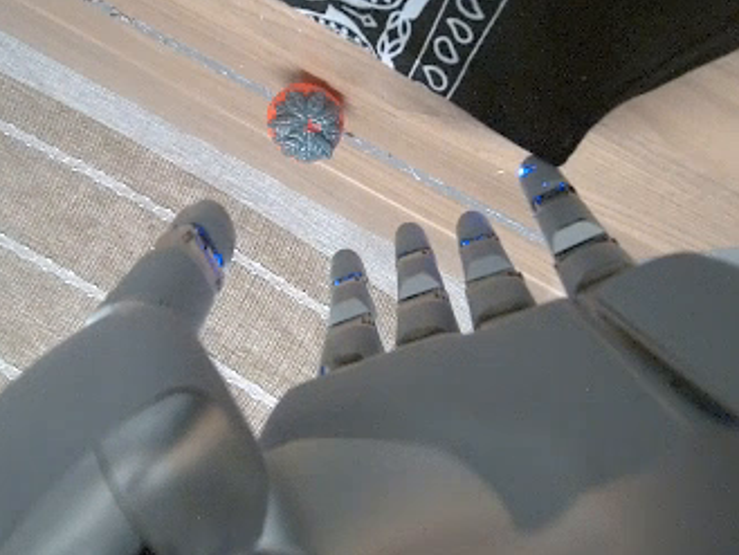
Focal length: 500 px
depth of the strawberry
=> From where the picture was taken, the strawberry is about 266 mm away.
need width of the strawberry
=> Width-wise, the strawberry comes in at 41 mm.
